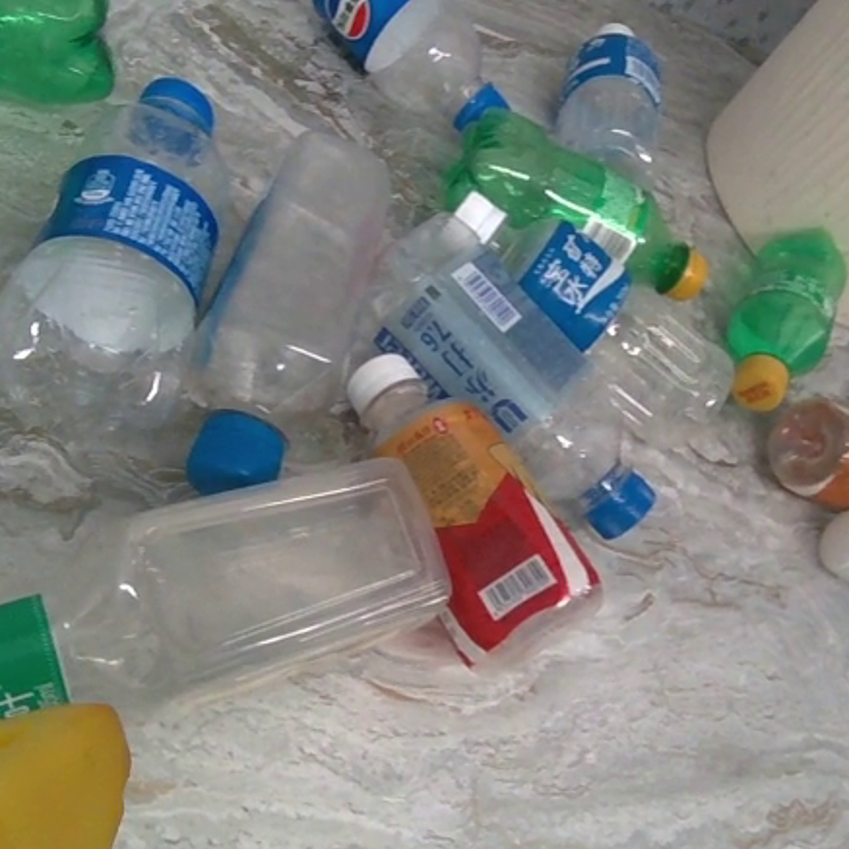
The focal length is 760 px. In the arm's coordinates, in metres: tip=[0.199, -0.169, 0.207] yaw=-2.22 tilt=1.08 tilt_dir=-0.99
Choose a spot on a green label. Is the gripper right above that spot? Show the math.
Green label: at (10, 642)
Going straight down, the gripper lands at: (179, 837)
Offset right in the picture ≈ -0.059 m
Offset up in the picture ≈ 0.042 m
Picture right, in the arm's axes = (cos(yaw), sin(yaw)) = (cos(-2.22), sin(-2.22)) = (-0.605, -0.797)
Picture up, in the arm's axes = (-sin(yaw), cos(yaw)) = (0.797, -0.605)
Move = offset right × picture right + offset up × picture up = -0.059 × (-0.605, -0.797) + 0.042 × (0.797, -0.605) = (0.069, 0.022) m
Target = tip + move = (0.199, -0.169) + (0.069, 0.022) = (0.268, -0.147) m
Length of the move = √(0.069² + 0.022²) = 0.072 m
Lined up (within 0.02 m)? 0.072 ≥ 0.02, so no
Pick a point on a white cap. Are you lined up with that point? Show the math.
White cap: at (380, 371)
Going straight down, the gripper lands at: (179, 837)
Offset right in the picture ≈ 0.038 m
Offset up in the picture ≈ 0.173 m
Picture right, in the arm's axes = (cos(yaw), sin(yaw)) = (cos(-2.22), sin(-2.22)) = (-0.605, -0.797)
Picture up, in the arm's axes = (-sin(yaw), cos(yaw)) = (0.797, -0.605)
Move = offset right × picture right + offset up × picture up = 0.038 × (-0.605, -0.797) + 0.173 × (0.797, -0.605) = (0.115, -0.135) m
Target = tip + move = (0.199, -0.169) + (0.115, -0.135) = (0.314, -0.304) m
Length of the move = √(0.115² + (-0.135)²) = 0.177 m
Lined up (within 0.02 m)? 0.177 ≥ 0.02, so no
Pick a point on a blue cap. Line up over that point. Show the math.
Blue cap: at (239, 448)
Going straight down, the gripper lands at: (179, 837)
Offset right in the picture ≈ -0.012 m (measured in the arm's xy plane; from this camera angle, the point appears right of the landing spot)
Offset up in the picture ≈ 0.115 m
Picture right, in the arm's axes = (cos(yaw), sin(yaw)) = (cos(-2.22), sin(-2.22)) = (-0.605, -0.797)
Picture up, in the arm's axes = (-sin(yaw), cos(yaw)) = (0.797, -0.605)
Move = offset right × picture right + offset up × picture up = -0.012 × (-0.605, -0.797) + 0.115 × (0.797, -0.605) = (0.099, -0.060) m
Target = tip + move = (0.199, -0.169) + (0.099, -0.060) = (0.298, -0.229) m
Length of the move = √(0.099² + (-0.060)²) = 0.116 m
Lined up already (within 0.02 m)? 0.116 ≥ 0.02, so no
